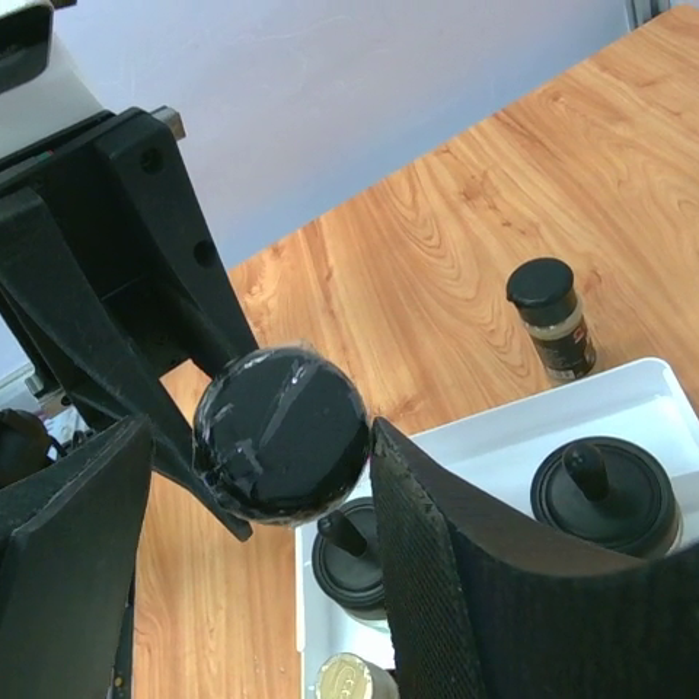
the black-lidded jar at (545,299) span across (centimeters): 3.7
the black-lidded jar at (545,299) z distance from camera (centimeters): 38.6
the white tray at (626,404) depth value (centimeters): 41.9
